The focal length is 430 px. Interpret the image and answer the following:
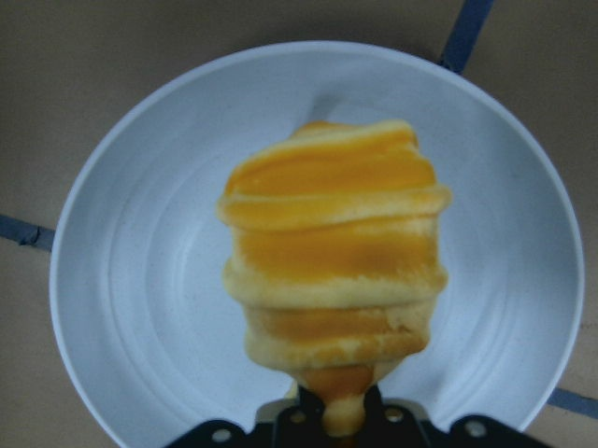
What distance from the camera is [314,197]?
0.371ft

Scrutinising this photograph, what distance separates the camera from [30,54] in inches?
6.40

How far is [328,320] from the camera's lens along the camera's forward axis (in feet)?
0.375

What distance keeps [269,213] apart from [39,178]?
0.389 feet

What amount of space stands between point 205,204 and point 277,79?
0.059 metres

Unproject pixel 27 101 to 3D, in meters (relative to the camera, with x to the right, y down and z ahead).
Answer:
(-0.106, -0.048, 0.168)

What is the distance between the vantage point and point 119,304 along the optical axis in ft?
0.610

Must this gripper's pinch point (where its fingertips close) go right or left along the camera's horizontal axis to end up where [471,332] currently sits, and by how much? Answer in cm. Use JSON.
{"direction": "right", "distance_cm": 6.3}

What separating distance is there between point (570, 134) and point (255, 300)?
141 millimetres

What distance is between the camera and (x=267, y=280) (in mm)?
114

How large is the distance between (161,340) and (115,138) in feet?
0.315

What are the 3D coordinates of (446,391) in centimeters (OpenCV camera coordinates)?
(6.8, 7.7, 20.1)

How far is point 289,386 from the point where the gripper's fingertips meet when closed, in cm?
2.1

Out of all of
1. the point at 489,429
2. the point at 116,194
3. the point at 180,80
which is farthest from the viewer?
the point at 116,194

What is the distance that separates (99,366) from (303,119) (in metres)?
0.133

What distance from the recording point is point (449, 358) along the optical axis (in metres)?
0.198

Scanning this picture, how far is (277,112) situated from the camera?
0.163 meters

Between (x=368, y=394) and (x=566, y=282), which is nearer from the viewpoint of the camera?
(x=368, y=394)

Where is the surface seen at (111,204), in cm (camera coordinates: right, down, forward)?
(-7.2, -0.8, 16.5)

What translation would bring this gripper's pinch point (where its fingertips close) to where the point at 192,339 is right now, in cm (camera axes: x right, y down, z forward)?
(-6.2, -0.6, 3.8)

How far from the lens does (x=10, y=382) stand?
0.679ft

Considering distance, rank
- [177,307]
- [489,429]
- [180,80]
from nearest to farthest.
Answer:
[489,429], [180,80], [177,307]

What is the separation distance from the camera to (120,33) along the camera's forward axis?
160 millimetres

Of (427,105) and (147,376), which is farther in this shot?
(147,376)

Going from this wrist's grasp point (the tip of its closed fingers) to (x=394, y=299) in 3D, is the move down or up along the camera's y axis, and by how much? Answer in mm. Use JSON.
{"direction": "up", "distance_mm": 38}

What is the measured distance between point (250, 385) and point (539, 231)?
5.66 inches

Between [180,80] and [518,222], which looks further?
[518,222]
